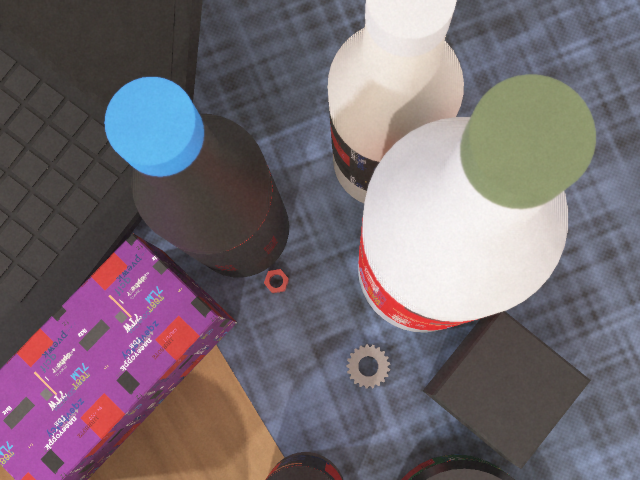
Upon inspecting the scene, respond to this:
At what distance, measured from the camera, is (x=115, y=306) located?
1.401 ft

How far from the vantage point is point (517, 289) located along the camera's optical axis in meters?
0.299

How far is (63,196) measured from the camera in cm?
49.8

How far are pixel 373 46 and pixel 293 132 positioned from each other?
21.3 cm

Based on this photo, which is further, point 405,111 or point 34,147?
point 34,147

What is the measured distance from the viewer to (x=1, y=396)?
0.423 m

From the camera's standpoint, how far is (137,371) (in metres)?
0.422

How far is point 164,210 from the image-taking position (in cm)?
34.0

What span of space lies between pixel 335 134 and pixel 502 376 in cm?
15.1

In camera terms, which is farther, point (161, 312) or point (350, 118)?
point (161, 312)

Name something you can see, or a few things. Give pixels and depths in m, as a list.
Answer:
- bottle (198, 178): 0.312 m

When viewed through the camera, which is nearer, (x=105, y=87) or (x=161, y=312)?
(x=161, y=312)

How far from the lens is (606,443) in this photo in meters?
0.482

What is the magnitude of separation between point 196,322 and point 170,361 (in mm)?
23

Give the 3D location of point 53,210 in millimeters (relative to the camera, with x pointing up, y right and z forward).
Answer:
(17, -157, 498)

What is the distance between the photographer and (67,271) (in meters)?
0.493

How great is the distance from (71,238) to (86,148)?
2.15 inches

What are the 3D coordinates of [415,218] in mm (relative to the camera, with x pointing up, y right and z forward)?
(7, 32, 279)
